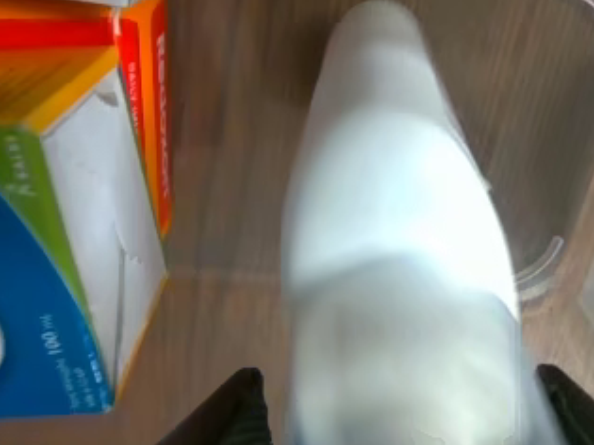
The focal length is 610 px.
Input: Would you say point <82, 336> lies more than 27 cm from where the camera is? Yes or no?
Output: No
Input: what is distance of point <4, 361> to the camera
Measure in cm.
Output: That's 11.6 cm.
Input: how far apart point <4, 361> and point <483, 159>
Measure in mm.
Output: It comes to 131 mm.
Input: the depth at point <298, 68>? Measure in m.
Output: Roughly 0.170 m.
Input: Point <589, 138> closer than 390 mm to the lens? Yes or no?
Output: Yes
